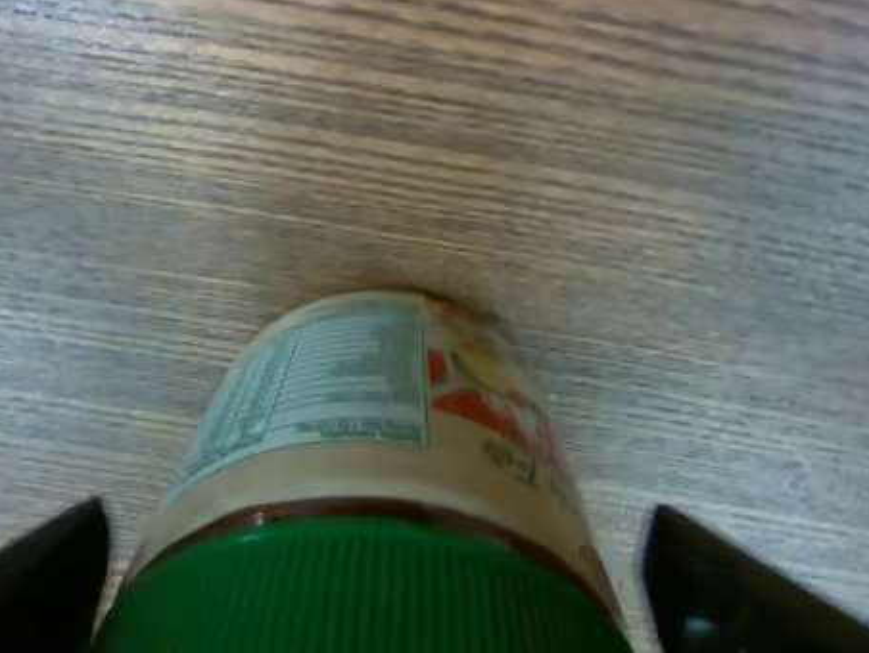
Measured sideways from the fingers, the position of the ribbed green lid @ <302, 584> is 0.6 cm to the left.
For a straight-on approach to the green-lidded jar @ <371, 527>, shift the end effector 0.0 cm to the left and 2.6 cm up.
